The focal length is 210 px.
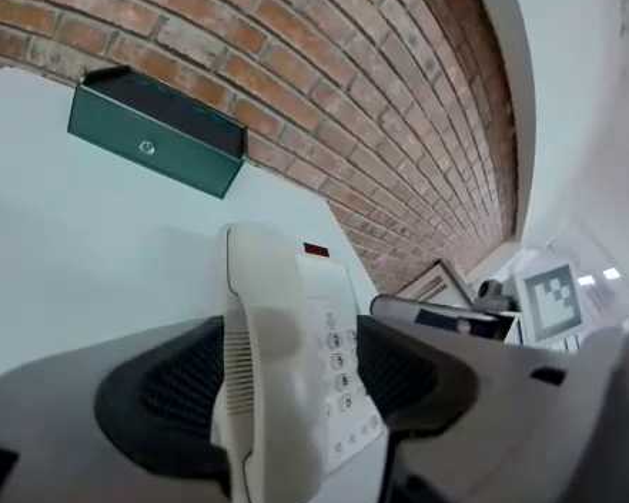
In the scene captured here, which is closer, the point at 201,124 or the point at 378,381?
the point at 378,381

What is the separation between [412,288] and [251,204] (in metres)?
1.53

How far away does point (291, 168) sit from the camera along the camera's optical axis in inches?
19.43

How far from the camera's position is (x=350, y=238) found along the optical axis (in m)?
0.82

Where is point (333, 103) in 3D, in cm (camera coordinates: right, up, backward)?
(4.6, 31.6, -39.5)

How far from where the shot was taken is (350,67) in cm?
34.2

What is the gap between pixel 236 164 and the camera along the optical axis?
260 mm

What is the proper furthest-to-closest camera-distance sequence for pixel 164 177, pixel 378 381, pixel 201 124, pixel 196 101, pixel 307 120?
pixel 307 120
pixel 196 101
pixel 201 124
pixel 164 177
pixel 378 381

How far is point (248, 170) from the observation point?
1.368ft

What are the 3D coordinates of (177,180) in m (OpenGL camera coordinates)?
(-0.189, 0.094, -0.251)

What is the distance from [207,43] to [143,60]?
11.7 cm

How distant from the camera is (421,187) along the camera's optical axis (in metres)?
0.74

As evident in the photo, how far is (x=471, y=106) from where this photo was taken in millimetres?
514

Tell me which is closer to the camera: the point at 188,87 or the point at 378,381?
the point at 378,381

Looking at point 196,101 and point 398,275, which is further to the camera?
point 398,275

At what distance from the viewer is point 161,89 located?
24.2 centimetres

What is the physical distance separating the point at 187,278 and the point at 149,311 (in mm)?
51

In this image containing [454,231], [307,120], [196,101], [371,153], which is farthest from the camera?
[454,231]

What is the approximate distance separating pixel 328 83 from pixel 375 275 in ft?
3.35

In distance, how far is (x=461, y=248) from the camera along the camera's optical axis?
1493 mm

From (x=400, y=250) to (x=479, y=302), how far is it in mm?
915

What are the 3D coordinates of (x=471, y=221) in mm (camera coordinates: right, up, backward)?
(971, 152, -1184)

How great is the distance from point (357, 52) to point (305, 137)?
21.5 cm
